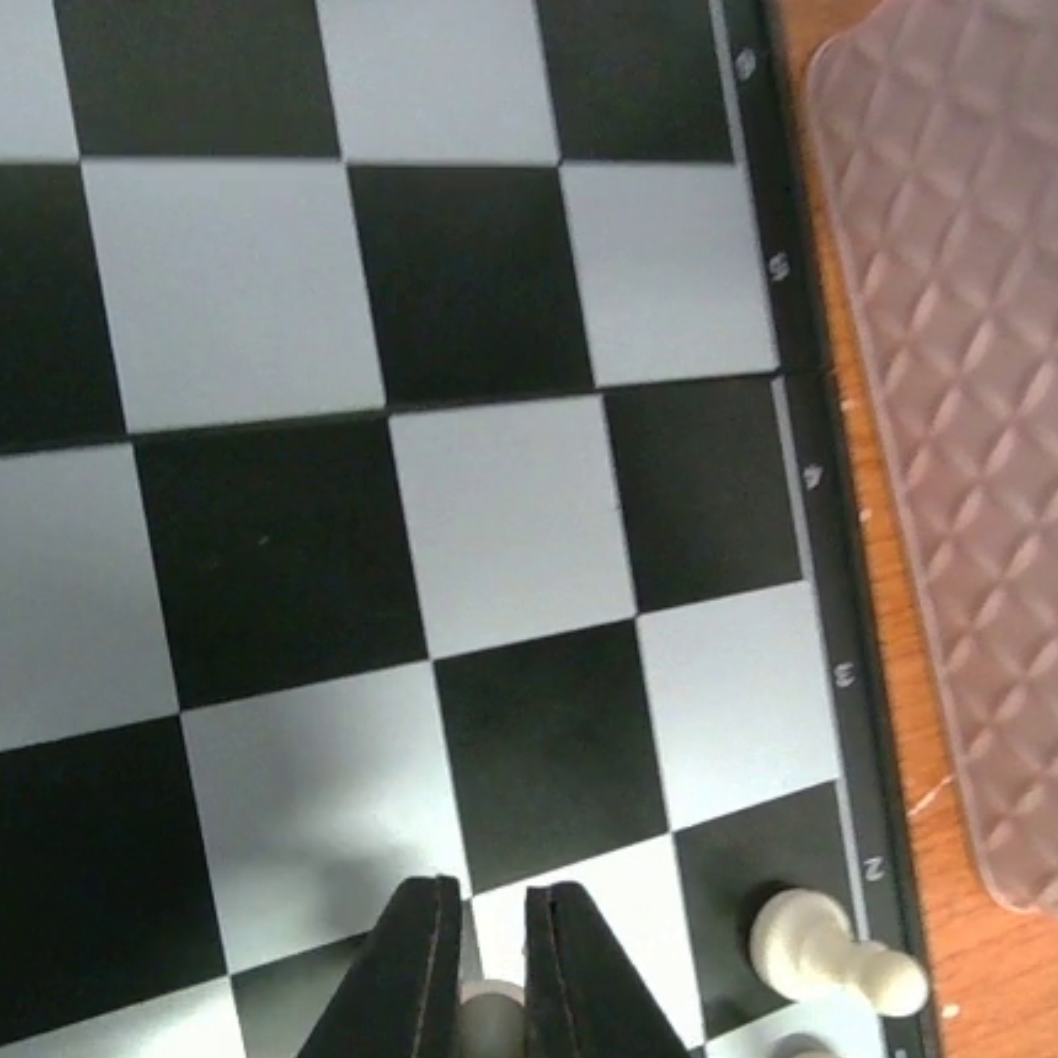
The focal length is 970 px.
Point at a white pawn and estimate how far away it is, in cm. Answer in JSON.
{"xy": [803, 948], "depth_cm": 13.7}
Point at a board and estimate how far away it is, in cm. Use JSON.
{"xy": [279, 481], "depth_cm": 11.7}
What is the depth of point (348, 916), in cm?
11.9
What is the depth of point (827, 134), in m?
0.170
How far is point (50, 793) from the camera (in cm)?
10.6
